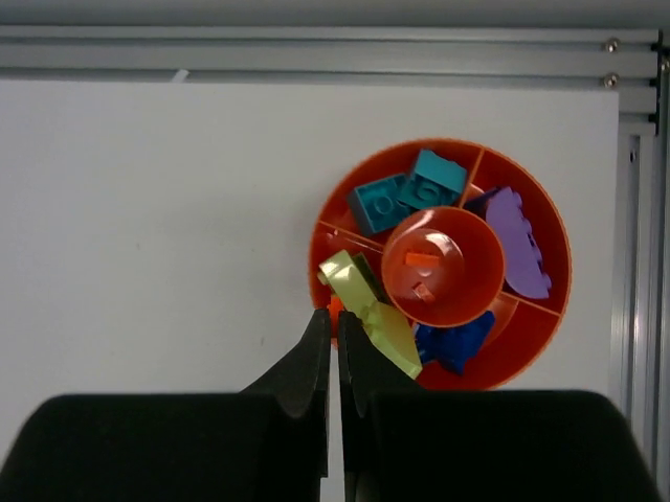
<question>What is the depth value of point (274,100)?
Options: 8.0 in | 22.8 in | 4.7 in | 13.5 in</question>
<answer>13.5 in</answer>
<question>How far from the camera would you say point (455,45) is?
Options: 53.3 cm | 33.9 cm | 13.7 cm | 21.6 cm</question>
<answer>33.9 cm</answer>
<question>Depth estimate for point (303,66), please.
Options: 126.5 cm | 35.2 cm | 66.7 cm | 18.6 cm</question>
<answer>35.2 cm</answer>
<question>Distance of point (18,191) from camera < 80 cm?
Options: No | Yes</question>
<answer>Yes</answer>
